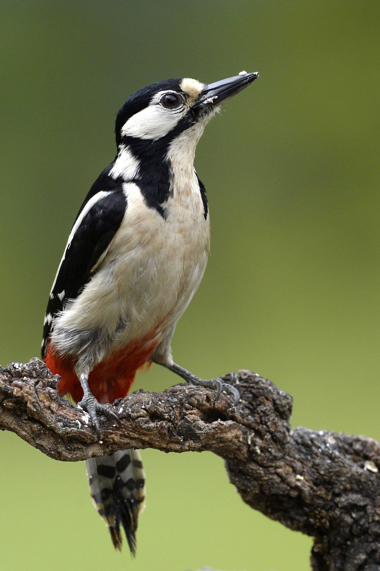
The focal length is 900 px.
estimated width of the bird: 6.2 centimetres.
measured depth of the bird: 39.6 centimetres.
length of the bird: 21.5 centimetres.
